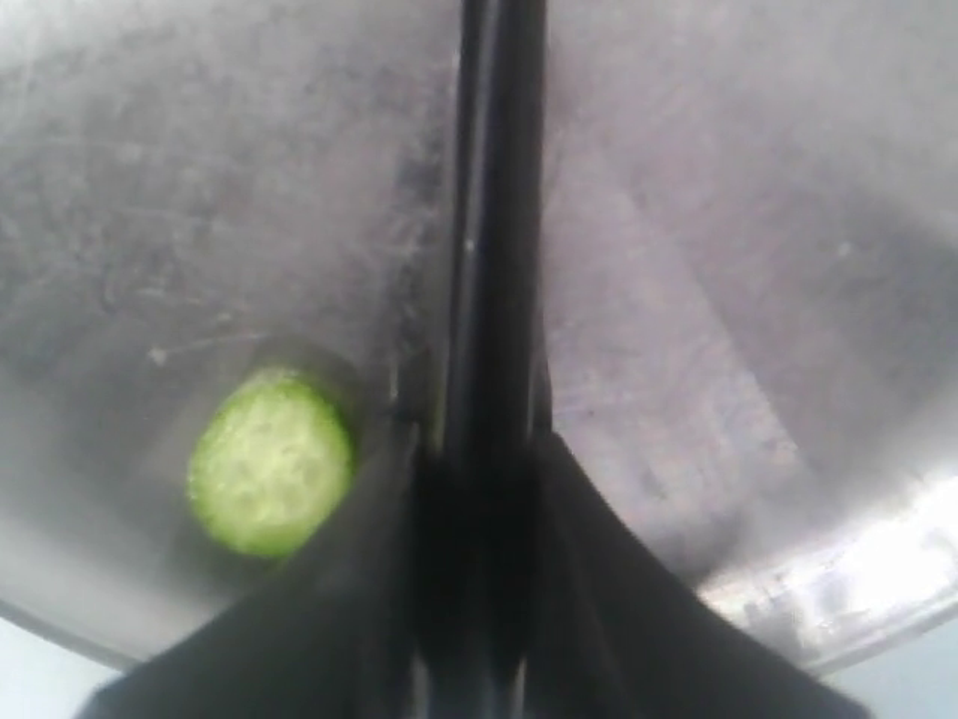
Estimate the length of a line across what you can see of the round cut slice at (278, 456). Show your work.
Real size ≈ 2.9 cm
Edge pixels: (214, 539), (333, 386)
Size in the image = √((333 − 214)² + (539 − 386)²) = 194 px
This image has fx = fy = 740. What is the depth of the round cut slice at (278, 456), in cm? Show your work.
Distance = focal length × real size / size in the image = 740 × 2.9 / 194 = 11.1 cm
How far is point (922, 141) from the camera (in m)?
0.108
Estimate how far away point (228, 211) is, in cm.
10.7
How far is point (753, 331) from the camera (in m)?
0.115
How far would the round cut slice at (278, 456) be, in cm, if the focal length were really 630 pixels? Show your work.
Distance = focal length × real size / size in the image = 630 × 2.9 / 194 = 9.4 cm
